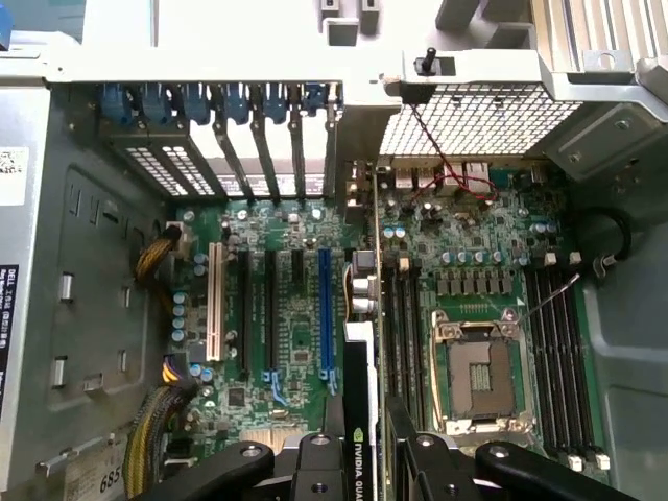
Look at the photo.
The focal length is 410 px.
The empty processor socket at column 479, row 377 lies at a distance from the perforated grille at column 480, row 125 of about 183 mm.
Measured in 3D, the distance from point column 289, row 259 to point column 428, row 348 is 126 mm.
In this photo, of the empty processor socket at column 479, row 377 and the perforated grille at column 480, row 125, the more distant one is the empty processor socket.
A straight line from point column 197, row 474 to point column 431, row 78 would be 180 mm long.
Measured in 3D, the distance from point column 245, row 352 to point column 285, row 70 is 198 mm.
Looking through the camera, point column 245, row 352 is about 301 mm away.
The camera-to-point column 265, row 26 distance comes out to 385 mm.
